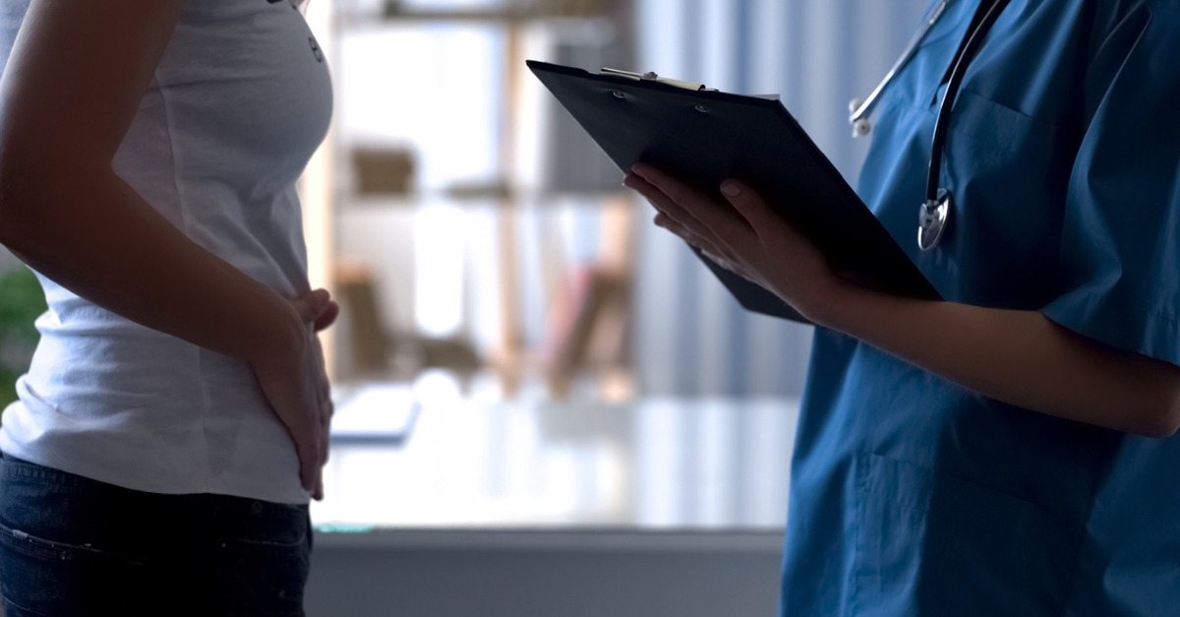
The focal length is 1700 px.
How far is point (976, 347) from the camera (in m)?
1.21
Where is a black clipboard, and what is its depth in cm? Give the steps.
Position in the image: (745, 156)
Edges: (530, 60), (937, 294)
Size in pixels = sqrt((937 - 530)^2 + (294 - 60)^2) = 469 px
Real size: about 33.6 cm
Depth = focal length * real size / size in pixels = 1700 * 33.6 / 469 = 121.8 cm
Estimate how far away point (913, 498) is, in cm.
131.9
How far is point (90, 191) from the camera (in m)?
1.13
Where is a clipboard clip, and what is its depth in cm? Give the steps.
Position in the image: (656, 78)
Edges: (600, 71), (715, 90)
Size in pixels = sqrt((715 - 600)^2 + (90 - 71)^2) = 117 px
Real size: about 8.2 cm
Depth = focal length * real size / size in pixels = 1700 * 8.2 / 117 = 119.1 cm
